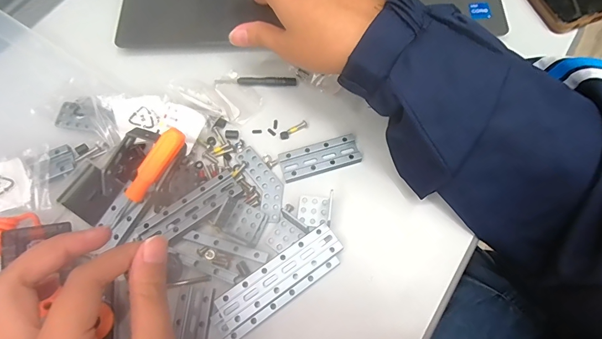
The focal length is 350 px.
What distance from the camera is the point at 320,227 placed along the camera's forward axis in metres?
0.263

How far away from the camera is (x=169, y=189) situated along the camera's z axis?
266mm

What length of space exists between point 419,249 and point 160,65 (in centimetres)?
27.7

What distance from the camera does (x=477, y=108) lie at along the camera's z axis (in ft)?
0.714

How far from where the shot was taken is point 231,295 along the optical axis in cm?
24.6

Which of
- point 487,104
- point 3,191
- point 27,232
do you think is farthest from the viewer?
point 3,191

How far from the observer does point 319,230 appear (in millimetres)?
262

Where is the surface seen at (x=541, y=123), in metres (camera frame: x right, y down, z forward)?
(0.151, -0.029, 0.223)

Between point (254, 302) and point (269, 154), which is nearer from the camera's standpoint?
point (254, 302)

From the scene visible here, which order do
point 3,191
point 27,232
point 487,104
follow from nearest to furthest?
point 487,104 → point 27,232 → point 3,191

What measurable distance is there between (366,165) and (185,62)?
0.192 meters

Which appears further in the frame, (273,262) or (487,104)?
(273,262)

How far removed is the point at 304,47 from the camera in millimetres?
241

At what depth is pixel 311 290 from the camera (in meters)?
0.251

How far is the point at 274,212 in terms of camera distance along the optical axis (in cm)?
27.6

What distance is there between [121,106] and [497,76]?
0.278m

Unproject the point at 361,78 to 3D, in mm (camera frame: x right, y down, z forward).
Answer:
(39, -59, 228)

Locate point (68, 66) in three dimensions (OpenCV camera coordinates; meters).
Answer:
(-0.210, -0.093, 0.321)

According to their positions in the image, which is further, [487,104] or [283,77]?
[283,77]

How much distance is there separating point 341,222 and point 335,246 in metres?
0.022

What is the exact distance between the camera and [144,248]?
18.9 centimetres

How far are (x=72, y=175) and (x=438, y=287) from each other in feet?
0.964

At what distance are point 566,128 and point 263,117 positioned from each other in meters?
0.218
